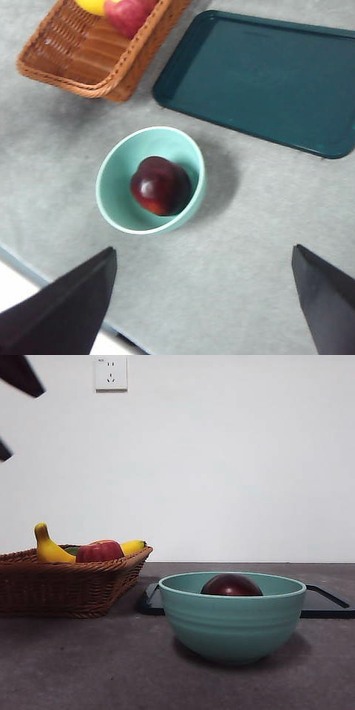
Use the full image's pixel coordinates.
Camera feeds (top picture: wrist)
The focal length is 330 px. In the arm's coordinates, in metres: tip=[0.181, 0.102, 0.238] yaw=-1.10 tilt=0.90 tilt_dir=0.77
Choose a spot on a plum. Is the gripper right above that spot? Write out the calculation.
Plum: pixel (159, 186)
Going straight down, the gripper lands at: (285, 313)
Gap right in the image: about -0.101 m
Gap up in the image: about 0.112 m
Image right, in the arm's axes = (cos(yaw), sin(yaw)) = (cos(-1.10), sin(-1.10)) = (0.454, -0.891)
Image up, in the arm's axes = (-sin(yaw), cos(yaw)) = (0.891, 0.454)
Move = gap right * image right + gap up * image up = -0.101 * (0.454, -0.891) + 0.112 * (0.891, 0.454) = (0.054, 0.141) m
Goal = tip + move = (0.181, 0.102) + (0.054, 0.141) = (0.235, 0.243) m
Distance to move = sqrt(0.054^2 + 0.141^2) = 0.151 m
Lined up (within 0.02 m)? 0.151 >= 0.02, so no
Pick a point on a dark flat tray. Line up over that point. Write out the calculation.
Dark flat tray: pixel (279, 78)
Going straight down, the gripper lands at: (285, 313)
Gap right in the image: about 0.022 m
Gap up in the image: about 0.263 m
Image right, in the arm's axes = (cos(yaw), sin(yaw)) = (cos(-1.10), sin(-1.10)) = (0.454, -0.891)
Image up, in the arm's axes = (-sin(yaw), cos(yaw)) = (0.891, 0.454)
Move = gap right * image right + gap up * image up = 0.022 * (0.454, -0.891) + 0.263 * (0.891, 0.454) = (0.244, 0.100) m
Goal = tip + move = (0.181, 0.102) + (0.244, 0.100) = (0.425, 0.202) m
Distance to move = sqrt(0.244^2 + 0.100^2) = 0.264 m
Already lined up (within 0.02 m)? 0.264 >= 0.02, so no
